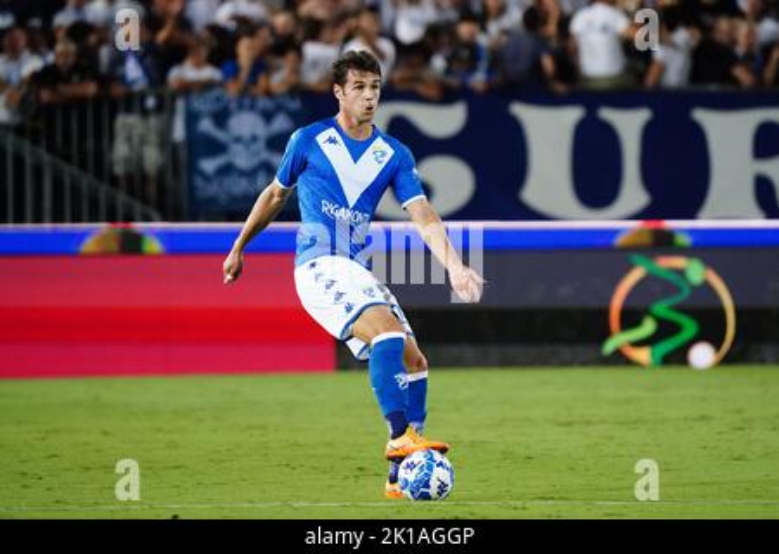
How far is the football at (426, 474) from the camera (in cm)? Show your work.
Edge pixels: (397, 474), (454, 474)
Physical span ≈ 29.9 cm
Span in the image = 454 - 397 = 57 px
Focal length ≈ 1890 px
Depth = focal length * physical span / span in the image = 1890 * 29.9 / 57 = 991.4 cm
